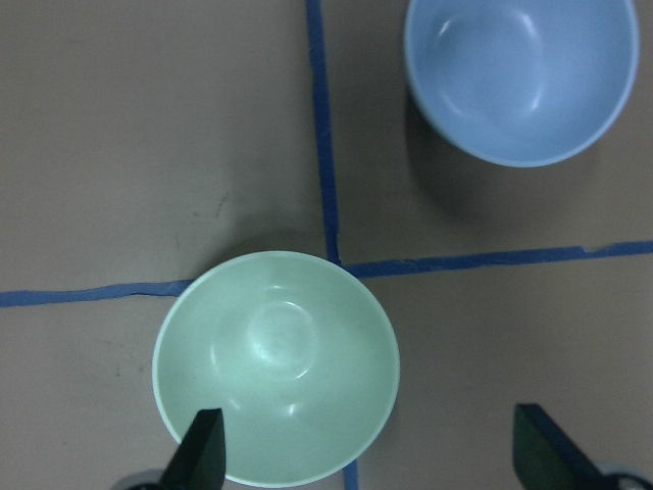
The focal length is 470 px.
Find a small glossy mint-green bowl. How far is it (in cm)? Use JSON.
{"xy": [275, 368], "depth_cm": 31.9}
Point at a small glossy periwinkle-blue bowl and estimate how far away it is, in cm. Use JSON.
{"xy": [520, 76], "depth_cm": 30.8}
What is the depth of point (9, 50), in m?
0.286
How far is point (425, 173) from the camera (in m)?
0.321
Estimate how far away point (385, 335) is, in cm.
27.6
